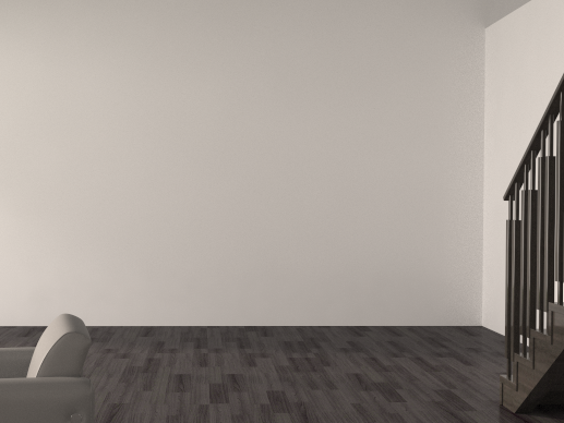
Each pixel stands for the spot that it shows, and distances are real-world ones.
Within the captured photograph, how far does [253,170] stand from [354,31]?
1.72 m

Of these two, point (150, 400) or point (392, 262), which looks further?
point (392, 262)

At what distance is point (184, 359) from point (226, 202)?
238 cm

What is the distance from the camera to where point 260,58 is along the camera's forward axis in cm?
953

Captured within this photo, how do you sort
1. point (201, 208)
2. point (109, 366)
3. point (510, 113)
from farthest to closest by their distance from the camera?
point (201, 208) → point (510, 113) → point (109, 366)

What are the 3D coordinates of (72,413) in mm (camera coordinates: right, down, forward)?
(-776, 750, 3600)

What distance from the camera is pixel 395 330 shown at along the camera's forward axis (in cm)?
928

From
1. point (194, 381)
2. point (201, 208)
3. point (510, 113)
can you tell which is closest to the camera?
point (194, 381)

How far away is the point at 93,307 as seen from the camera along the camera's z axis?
9419 millimetres

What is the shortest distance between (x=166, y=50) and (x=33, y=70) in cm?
129

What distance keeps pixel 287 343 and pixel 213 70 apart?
9.41 feet

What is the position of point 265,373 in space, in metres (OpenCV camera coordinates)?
(-0.12, 1.15, 6.90)

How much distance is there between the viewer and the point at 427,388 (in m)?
6.38

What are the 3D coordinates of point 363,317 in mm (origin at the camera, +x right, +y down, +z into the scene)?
(816, 1060, 9635)

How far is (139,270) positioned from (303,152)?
1.99 metres

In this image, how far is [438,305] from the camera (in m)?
9.70

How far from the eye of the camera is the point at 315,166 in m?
9.59

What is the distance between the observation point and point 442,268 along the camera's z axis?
969 centimetres

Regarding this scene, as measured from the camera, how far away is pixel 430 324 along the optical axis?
9.69 meters

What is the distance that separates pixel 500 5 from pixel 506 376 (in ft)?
16.5

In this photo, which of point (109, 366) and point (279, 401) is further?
point (109, 366)

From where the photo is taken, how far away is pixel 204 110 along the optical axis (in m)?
9.49

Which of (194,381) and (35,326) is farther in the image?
(35,326)
